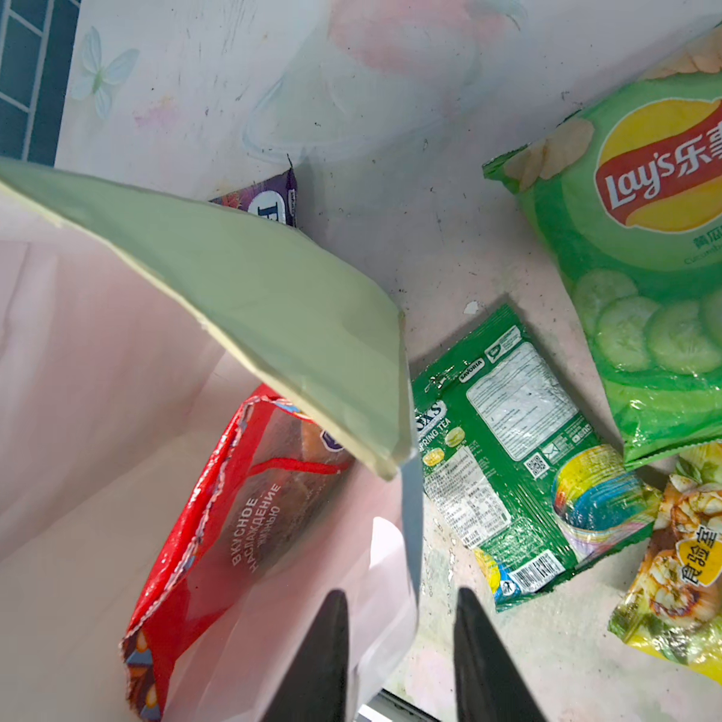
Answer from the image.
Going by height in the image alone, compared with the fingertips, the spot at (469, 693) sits lower.
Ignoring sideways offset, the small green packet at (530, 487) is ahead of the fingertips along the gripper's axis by 15.3 cm.
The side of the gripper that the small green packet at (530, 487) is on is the right.
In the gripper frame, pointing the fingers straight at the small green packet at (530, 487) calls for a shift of 9.4 cm right and 10.0 cm down.
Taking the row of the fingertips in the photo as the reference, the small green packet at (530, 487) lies above it.
